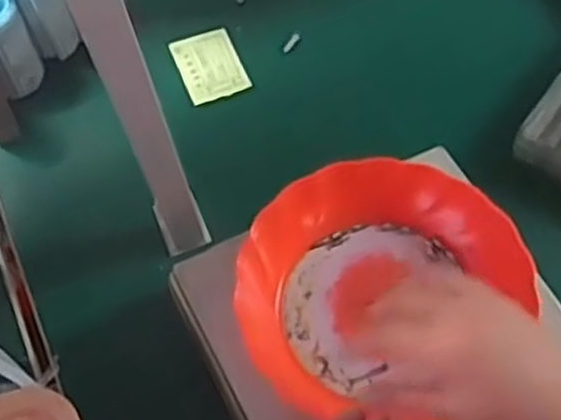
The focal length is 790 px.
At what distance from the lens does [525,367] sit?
40.5 cm

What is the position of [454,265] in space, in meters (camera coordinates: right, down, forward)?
(0.135, 0.043, 0.598)

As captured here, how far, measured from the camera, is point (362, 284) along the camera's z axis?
0.60 m

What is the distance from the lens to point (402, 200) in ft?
1.91

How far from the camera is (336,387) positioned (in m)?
0.56

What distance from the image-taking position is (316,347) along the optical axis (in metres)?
0.58

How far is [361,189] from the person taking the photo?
1.940 feet

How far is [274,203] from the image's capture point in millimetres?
591

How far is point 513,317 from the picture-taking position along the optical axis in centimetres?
41.9

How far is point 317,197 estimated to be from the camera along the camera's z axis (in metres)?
0.60
